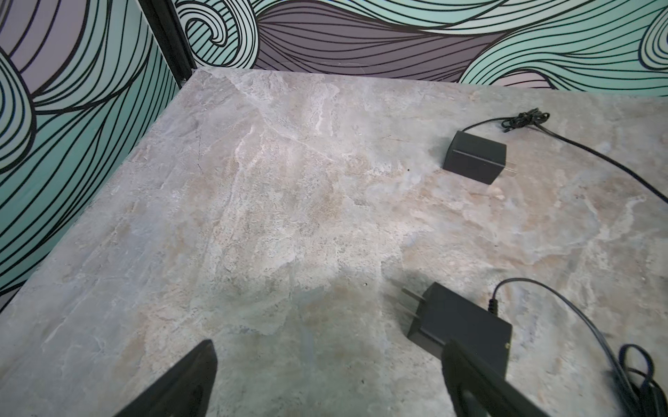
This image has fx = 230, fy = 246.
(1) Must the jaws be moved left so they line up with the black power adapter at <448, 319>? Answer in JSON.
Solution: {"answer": false}
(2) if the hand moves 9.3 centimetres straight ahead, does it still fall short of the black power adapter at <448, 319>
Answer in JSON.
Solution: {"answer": false}
